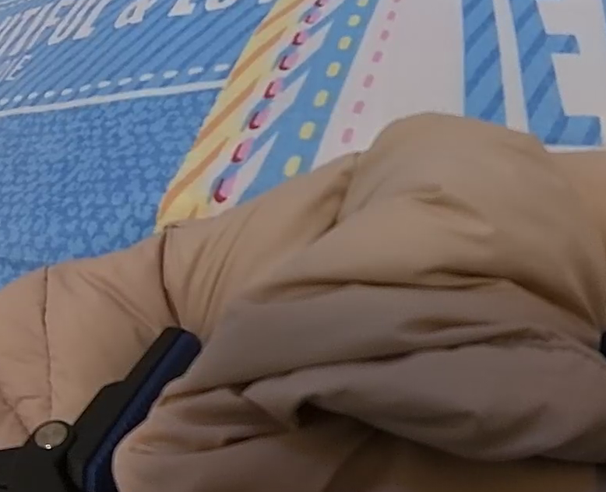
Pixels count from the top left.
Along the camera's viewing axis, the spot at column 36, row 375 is 11 centimetres out.
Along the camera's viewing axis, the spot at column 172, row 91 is 17 centimetres out.
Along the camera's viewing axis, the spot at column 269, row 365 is 7 centimetres out.
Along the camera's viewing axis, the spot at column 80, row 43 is 20 centimetres out.
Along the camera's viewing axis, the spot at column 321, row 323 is 7 centimetres out.
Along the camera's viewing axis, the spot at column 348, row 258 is 7 centimetres out.
